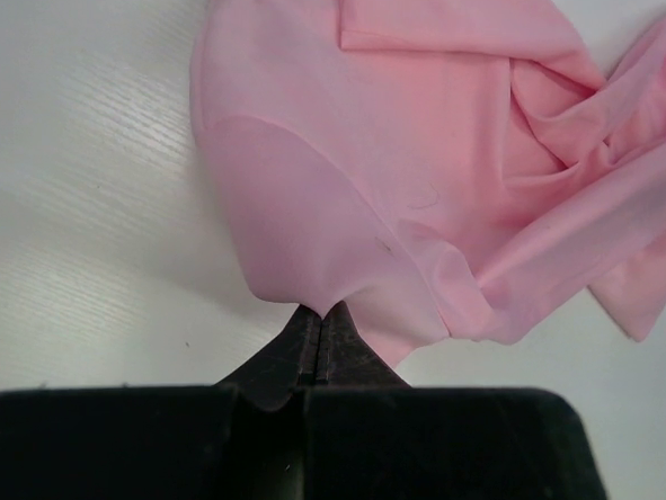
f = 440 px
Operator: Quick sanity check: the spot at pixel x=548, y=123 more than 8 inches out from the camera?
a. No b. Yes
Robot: b
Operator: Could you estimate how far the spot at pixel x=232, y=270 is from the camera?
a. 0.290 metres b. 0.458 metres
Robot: a
